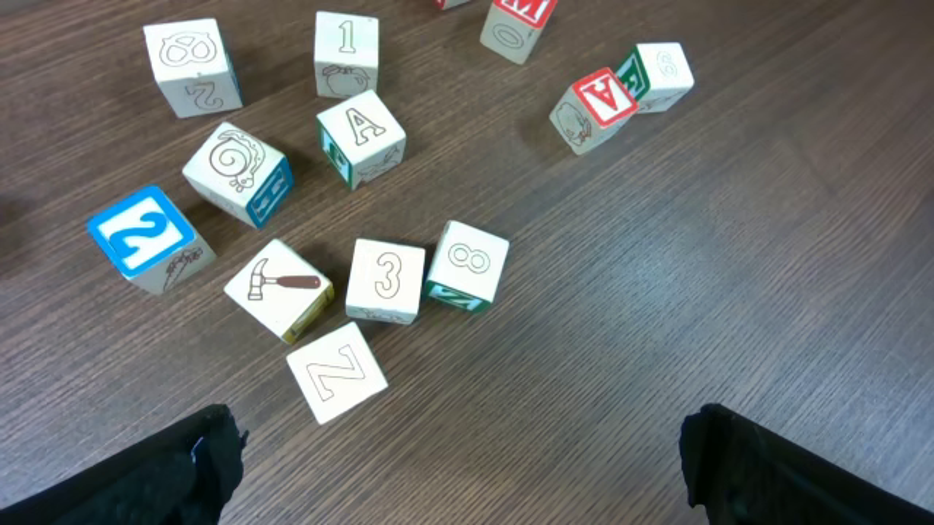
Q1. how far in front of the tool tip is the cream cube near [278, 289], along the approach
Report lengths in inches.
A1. 3.8

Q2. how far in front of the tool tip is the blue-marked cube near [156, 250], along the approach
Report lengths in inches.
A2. 3.9

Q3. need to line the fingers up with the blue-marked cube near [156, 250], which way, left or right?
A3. left

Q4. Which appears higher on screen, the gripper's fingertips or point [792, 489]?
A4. the gripper's fingertips

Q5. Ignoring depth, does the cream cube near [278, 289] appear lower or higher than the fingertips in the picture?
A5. higher

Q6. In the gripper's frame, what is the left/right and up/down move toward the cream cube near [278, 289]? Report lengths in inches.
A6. 3.0 to the left, then 0.9 down

